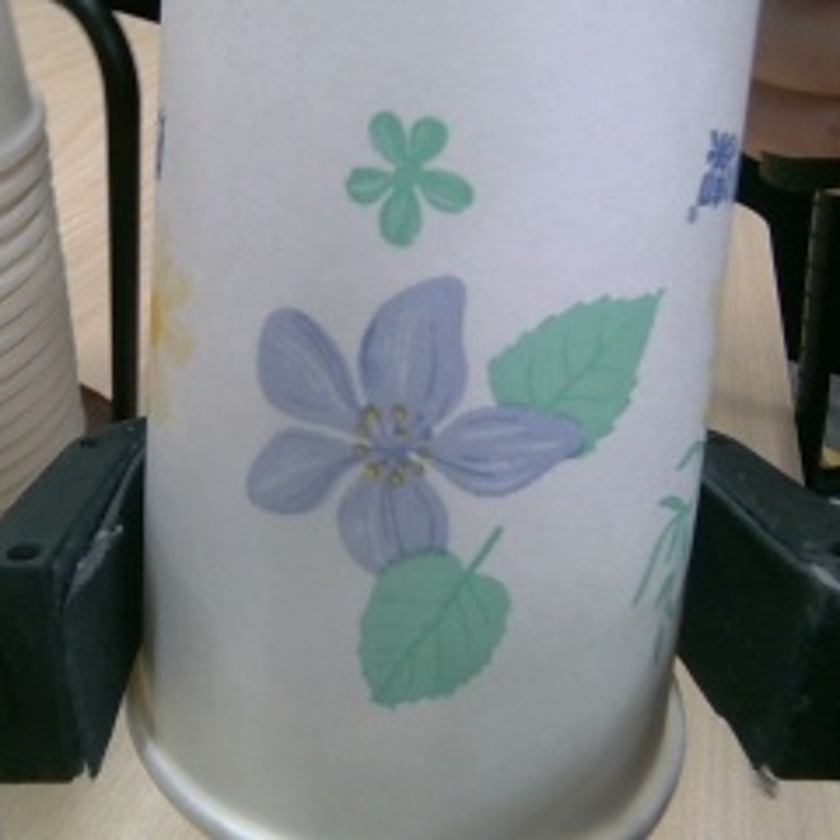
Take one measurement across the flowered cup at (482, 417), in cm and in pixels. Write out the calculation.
Actual size ≈ 4.5 cm
Endpoints: (151, 403), (700, 427)
Apparent size = sqrt((700 - 151)^2 + (427 - 403)^2) = 550 px
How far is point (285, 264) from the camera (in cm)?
5.3
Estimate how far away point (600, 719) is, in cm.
6.1
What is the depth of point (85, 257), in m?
0.305
